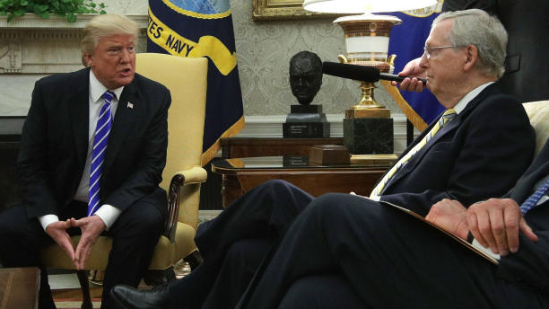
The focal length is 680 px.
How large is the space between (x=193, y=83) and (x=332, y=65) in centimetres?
93

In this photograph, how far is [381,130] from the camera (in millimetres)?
2824

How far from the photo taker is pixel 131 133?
2.71 metres

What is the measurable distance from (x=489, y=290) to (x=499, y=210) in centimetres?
17

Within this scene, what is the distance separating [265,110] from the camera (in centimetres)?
446

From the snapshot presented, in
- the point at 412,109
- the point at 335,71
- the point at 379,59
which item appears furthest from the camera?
the point at 412,109

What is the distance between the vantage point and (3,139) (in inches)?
165

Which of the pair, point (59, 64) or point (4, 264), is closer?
point (4, 264)

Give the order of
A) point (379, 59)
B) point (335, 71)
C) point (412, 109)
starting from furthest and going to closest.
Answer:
point (412, 109), point (379, 59), point (335, 71)

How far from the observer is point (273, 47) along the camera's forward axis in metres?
4.41

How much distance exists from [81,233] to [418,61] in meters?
1.43

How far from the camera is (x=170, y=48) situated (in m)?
4.09

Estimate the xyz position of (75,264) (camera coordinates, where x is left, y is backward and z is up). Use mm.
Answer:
(716, -2442, -396)

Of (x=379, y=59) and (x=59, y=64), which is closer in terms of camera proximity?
(x=379, y=59)

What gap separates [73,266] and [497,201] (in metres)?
1.64

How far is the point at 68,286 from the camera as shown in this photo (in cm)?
371

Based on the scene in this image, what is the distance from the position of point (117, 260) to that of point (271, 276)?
1.03 m

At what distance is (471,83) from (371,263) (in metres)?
0.79

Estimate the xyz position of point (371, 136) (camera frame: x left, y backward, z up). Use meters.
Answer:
(-0.41, -2.83, 0.07)

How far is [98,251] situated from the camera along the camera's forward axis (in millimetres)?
2517

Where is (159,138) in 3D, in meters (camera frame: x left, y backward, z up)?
(0.47, -2.77, 0.06)

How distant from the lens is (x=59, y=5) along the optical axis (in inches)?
165
